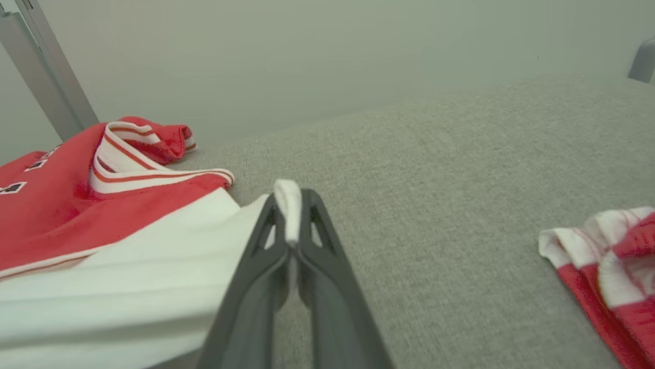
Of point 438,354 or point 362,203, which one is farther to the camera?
point 362,203

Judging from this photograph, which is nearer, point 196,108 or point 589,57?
point 196,108

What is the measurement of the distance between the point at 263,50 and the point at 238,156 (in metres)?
0.307

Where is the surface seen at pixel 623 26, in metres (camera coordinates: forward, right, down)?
(0.637, 0.489, -0.262)

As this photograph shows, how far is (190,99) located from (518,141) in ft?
1.500

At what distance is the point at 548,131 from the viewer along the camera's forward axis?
0.842 ft

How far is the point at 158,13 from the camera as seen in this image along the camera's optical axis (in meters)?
0.460

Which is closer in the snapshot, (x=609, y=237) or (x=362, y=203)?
(x=609, y=237)

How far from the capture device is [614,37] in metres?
0.646

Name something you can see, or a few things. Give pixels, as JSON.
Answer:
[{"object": "white sleeve", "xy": [287, 203]}]

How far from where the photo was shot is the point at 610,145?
23.9cm

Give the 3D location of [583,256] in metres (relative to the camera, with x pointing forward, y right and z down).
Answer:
(0.158, 0.102, 0.029)

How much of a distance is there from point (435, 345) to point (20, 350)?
144mm

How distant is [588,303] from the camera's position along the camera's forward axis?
15.0 centimetres

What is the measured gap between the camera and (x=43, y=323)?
103mm

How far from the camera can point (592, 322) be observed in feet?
0.479

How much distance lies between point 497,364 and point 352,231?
0.082 meters

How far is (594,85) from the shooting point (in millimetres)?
316
